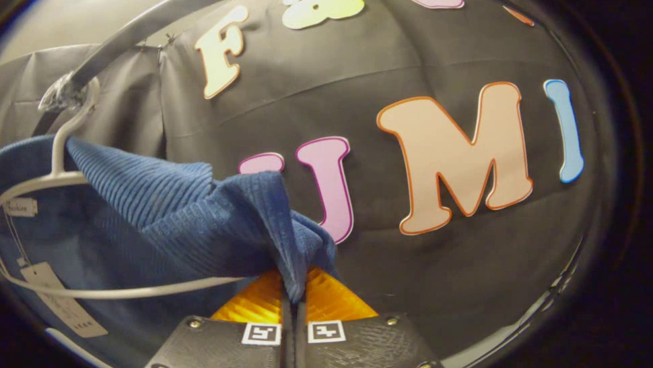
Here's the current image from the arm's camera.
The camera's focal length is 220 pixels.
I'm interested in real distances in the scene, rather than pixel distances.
Tell me how far it is between the spot at (246, 128) and the spot at (330, 137).
Approx. 23.6 centimeters.
Tell me how far it is between the spot at (415, 155) and the spot at (391, 166).
Approx. 5.7 centimeters.
Tell me how far it is between the spot at (327, 198) and the spot at (270, 65).
Approx. 41.5 centimeters.
